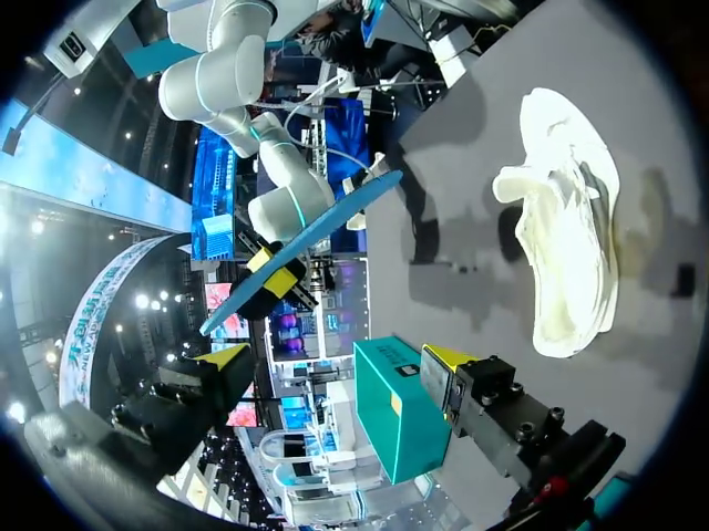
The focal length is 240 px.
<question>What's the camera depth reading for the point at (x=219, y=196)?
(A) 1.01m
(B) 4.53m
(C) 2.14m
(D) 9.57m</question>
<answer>C</answer>
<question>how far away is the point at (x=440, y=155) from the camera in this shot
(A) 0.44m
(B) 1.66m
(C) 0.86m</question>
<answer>A</answer>
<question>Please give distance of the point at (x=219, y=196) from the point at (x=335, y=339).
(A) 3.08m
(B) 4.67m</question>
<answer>B</answer>
